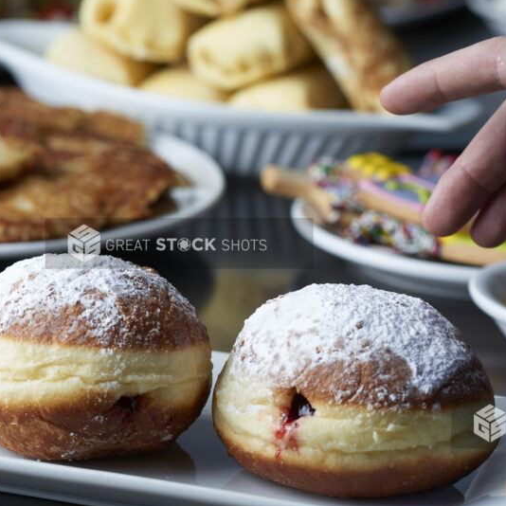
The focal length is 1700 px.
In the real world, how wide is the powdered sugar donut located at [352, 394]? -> 8.5 centimetres
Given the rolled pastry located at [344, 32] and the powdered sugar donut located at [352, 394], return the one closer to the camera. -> the powdered sugar donut
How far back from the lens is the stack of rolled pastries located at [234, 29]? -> 86.1 centimetres
